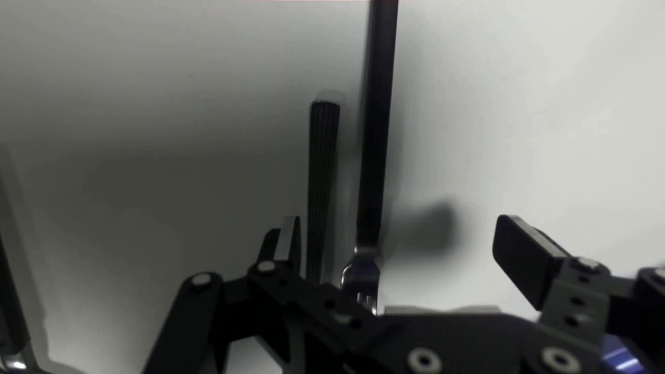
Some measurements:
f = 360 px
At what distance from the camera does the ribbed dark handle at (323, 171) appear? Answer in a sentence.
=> The distance from the camera to the ribbed dark handle at (323, 171) is 174 millimeters.
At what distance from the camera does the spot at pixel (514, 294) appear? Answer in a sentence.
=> The distance from the camera to the spot at pixel (514, 294) is 215 millimeters.
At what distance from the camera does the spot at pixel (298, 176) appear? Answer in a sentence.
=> The distance from the camera to the spot at pixel (298, 176) is 176 millimeters.
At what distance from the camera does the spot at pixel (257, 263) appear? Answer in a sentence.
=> The distance from the camera to the spot at pixel (257, 263) is 116 millimeters.
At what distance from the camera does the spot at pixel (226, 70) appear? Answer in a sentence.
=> The distance from the camera to the spot at pixel (226, 70) is 156 millimeters.
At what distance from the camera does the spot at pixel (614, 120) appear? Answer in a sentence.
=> The distance from the camera to the spot at pixel (614, 120) is 179 millimeters.
